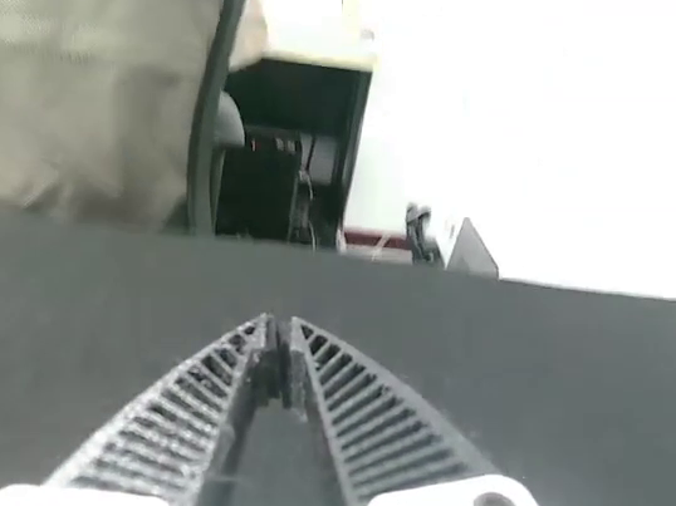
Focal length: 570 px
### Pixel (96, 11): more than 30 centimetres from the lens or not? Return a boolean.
True

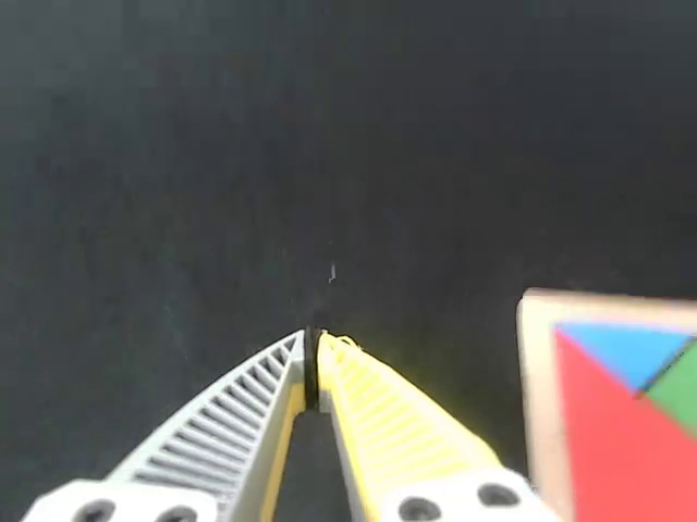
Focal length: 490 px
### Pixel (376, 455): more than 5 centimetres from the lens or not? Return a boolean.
True

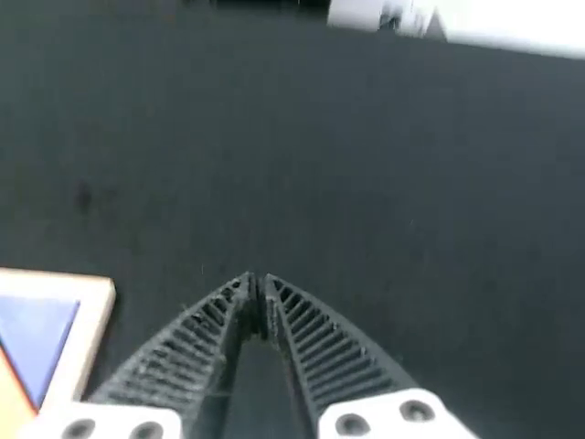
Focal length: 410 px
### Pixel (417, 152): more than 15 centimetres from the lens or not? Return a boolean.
True

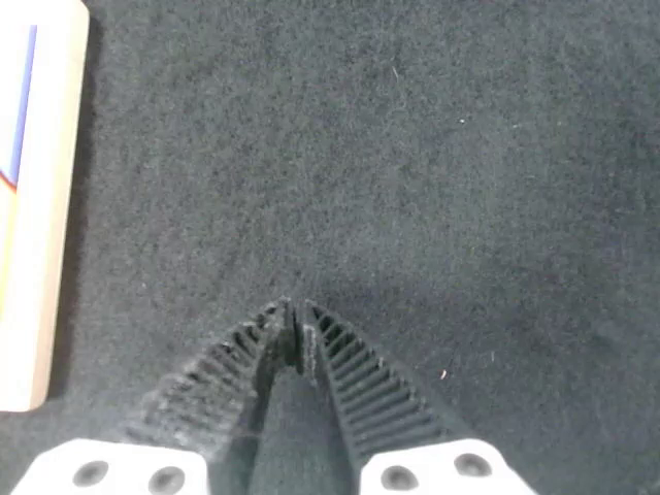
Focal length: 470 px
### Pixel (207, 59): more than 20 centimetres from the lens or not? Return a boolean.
False

